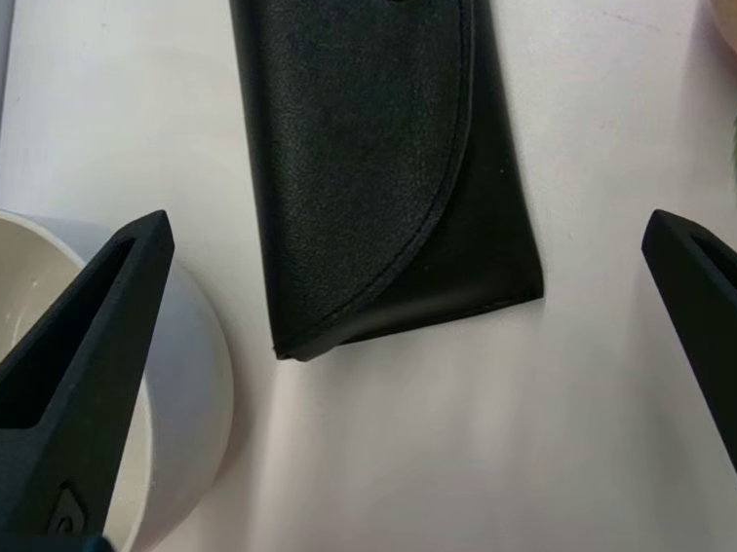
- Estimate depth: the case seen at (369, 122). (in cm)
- The camera sees the case seen at (369, 122) at a depth of 15 centimeters.
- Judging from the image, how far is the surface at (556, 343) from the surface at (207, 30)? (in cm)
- The vector from the surface at (556, 343) to the surface at (207, 30) has a length of 15 centimeters.
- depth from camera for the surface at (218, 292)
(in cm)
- The camera is separated from the surface at (218, 292) by 21 centimeters.
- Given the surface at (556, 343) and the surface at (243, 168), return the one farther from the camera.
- In this photo, of the surface at (556, 343) and the surface at (243, 168), the more distant one is the surface at (243, 168).
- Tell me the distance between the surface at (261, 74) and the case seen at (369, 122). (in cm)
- A string stretched from the surface at (261, 74) to the case seen at (369, 122) would measure 3 centimeters.
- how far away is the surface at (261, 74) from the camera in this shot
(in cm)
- Along the camera's viewing axis, the surface at (261, 74) is 16 centimeters out.
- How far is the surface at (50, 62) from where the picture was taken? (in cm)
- From where the picture was taken, the surface at (50, 62) is about 23 centimeters away.
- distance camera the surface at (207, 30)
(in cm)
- By my estimate, the surface at (207, 30) is 21 centimeters from the camera.
